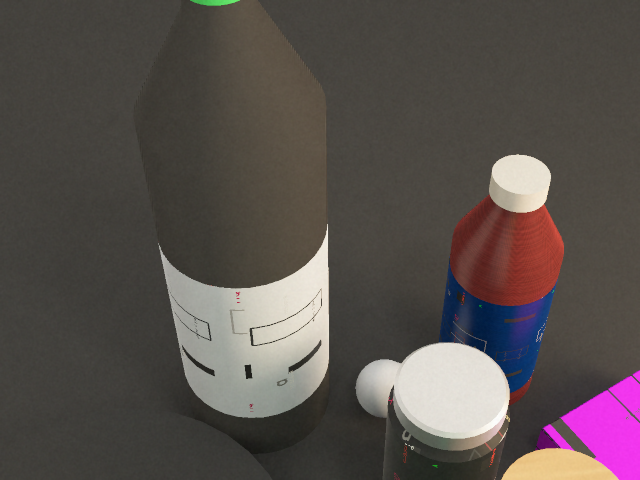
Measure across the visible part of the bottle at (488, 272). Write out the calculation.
True size ~ 6.0 cm
Opposite edges: (449, 263), (554, 289)
Size in the image = sqrt((554 - 449)**2 + (289 - 263)**2) = 108 px
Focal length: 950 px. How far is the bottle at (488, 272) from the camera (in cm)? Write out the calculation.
Depth = focal length * true size / size in the image = 950 * 6.0 / 108 = 52.8 cm
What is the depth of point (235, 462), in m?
0.547
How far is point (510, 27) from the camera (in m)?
0.873
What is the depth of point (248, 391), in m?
0.523
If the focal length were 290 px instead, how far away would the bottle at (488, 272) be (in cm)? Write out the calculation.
Depth = focal length * true size / size in the image = 290 * 6.0 / 108 = 16.1 cm
